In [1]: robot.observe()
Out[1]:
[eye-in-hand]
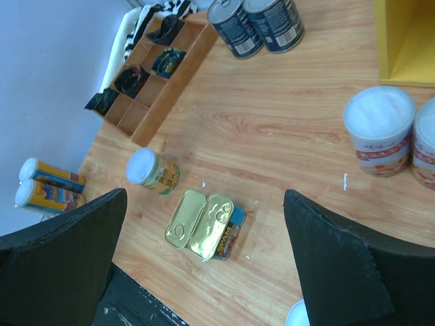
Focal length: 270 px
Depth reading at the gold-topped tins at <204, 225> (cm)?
42
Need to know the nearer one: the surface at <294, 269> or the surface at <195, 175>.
surface at <294, 269>
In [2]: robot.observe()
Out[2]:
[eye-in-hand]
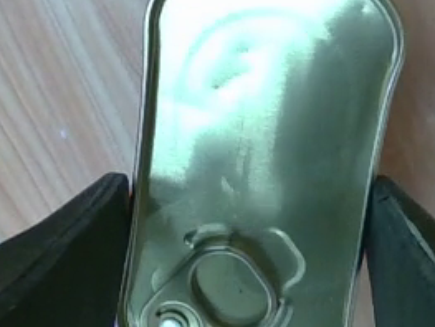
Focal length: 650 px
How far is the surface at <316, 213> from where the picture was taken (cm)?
14
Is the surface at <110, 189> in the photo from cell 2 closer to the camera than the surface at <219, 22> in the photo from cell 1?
yes
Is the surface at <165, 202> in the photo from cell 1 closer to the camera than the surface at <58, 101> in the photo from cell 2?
no
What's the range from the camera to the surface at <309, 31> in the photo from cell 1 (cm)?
52
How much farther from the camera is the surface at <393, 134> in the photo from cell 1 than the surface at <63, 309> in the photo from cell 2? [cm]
15
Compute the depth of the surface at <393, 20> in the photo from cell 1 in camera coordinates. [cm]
33
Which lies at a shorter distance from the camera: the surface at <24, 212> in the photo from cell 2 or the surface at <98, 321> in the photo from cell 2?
surface at <98, 321> in the photo from cell 2
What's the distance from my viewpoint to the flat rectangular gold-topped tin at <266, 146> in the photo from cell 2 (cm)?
13
